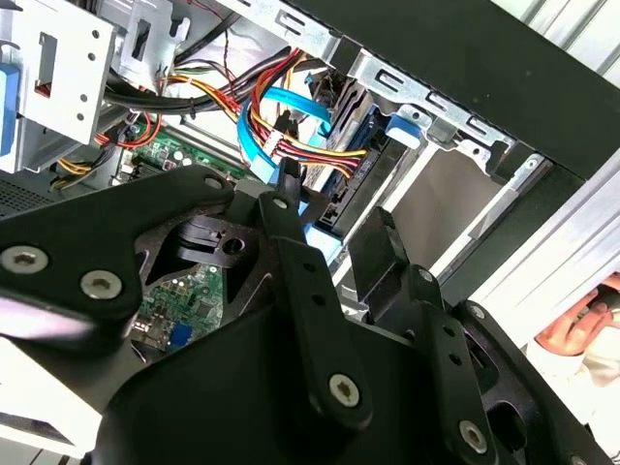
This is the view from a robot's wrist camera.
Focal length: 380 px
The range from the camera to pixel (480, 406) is 7.5 cm.
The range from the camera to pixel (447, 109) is 17.1 cm.
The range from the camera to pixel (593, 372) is 69.0 cm.
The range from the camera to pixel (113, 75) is 22.3 cm.
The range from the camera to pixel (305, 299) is 7.9 cm.
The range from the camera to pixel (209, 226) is 10.0 cm.
